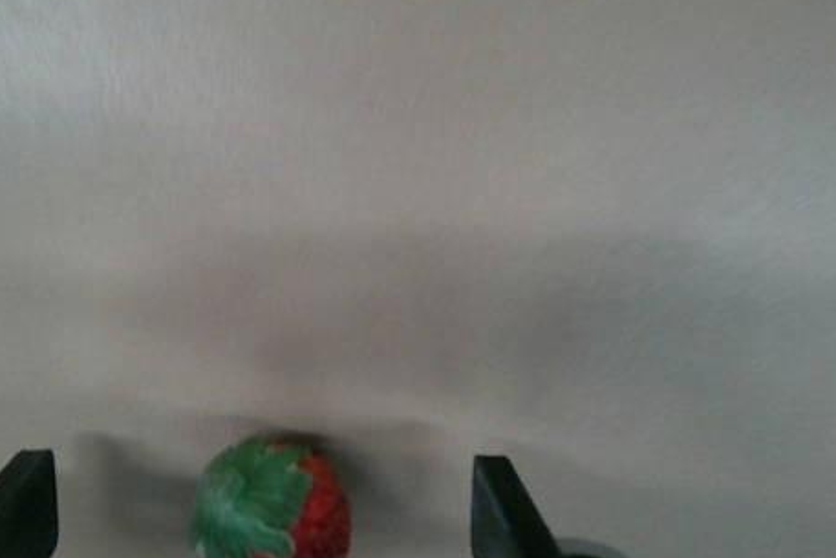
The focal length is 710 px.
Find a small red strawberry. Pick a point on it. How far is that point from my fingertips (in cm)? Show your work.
Where the fingertips would meet: at (270, 471), depth: about 16.4 cm
Small red strawberry: at (269, 531), depth: about 13.8 cm
Ahead = object depth - fingertip depth = 13.8 - 16.4 = -2.6 cm
Right of the fingertips: about 0.1 cm
Down from the fingertips: about 0.3 cm
Straight-line distance = sqrt(ahead^2 + right^2 + down^2) = sqrt((-2.6)^2 + 0.1^2 + 0.3^2) = 2.6 cm
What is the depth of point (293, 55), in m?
0.151
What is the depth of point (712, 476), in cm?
15.6
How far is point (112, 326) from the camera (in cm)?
15.6
